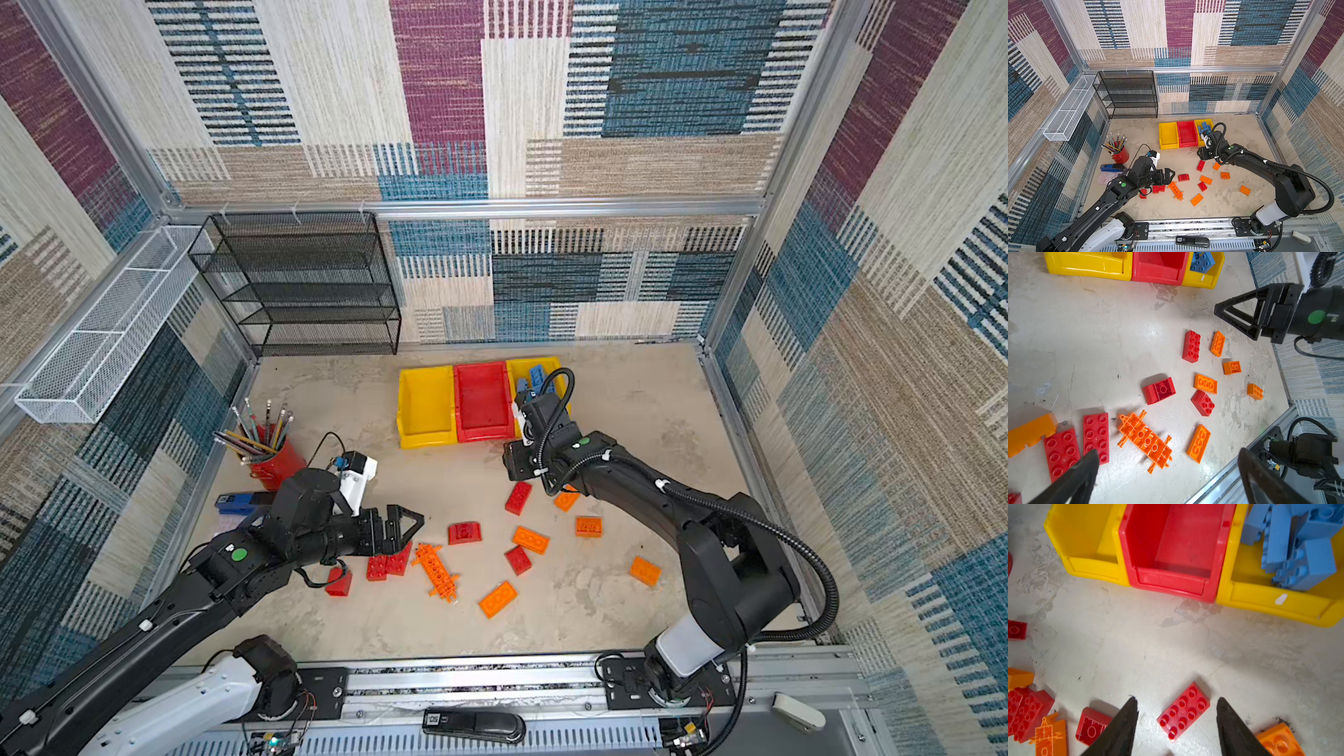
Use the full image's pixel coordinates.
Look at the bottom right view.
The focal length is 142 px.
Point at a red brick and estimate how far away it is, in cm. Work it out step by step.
Pixel: (1183, 711)
Edge pixels: (1164, 731), (1203, 692)
Size in pixels = √((1203 - 1164)² + (731 - 692)²) = 55 px
Actual size ≈ 6.8 cm
Depth = focal length × actual size / size in pixels = 142 × 6.8 / 55 = 17.6 cm
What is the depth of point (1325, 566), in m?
0.123
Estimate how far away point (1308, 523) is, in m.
0.147
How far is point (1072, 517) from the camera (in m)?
0.217
